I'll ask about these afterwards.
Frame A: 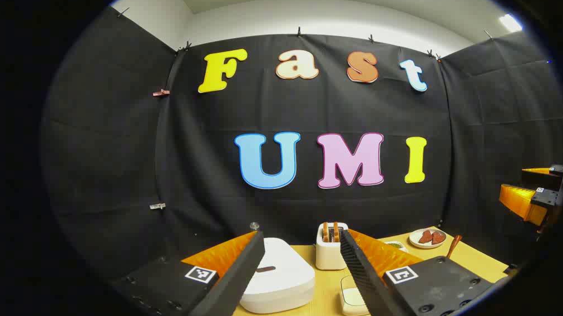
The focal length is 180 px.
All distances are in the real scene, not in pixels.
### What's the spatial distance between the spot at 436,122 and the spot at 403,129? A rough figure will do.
29 cm

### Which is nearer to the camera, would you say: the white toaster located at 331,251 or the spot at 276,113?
the white toaster located at 331,251

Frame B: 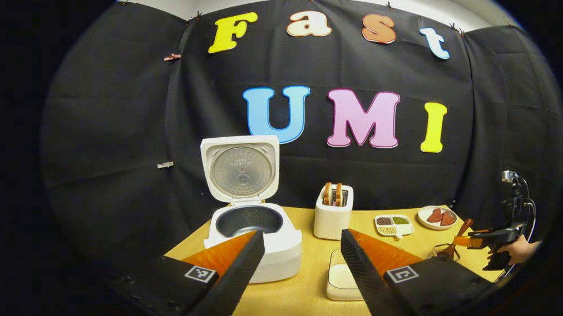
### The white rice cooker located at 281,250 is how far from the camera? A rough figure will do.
32 cm

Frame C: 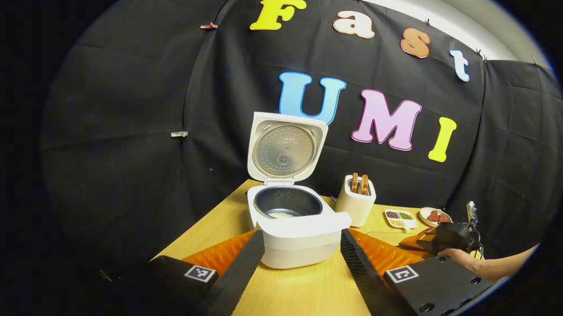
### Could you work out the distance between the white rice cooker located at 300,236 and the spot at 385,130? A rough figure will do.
76 cm

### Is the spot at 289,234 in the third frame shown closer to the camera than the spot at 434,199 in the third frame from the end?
yes

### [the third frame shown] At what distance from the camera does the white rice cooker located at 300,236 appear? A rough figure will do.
33 cm

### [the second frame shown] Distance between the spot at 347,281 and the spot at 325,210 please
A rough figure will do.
28 cm

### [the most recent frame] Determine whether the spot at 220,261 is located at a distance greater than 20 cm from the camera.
no

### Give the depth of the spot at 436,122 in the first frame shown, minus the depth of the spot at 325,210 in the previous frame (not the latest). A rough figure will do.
21 cm

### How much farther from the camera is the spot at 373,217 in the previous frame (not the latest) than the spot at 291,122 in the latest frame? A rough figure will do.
19 cm

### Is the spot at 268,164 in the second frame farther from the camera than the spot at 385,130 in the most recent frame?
no

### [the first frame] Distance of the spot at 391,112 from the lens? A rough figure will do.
81 cm

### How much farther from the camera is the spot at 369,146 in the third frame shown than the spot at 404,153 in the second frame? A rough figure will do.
11 cm

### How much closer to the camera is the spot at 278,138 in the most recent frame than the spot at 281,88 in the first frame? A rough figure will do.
36 cm

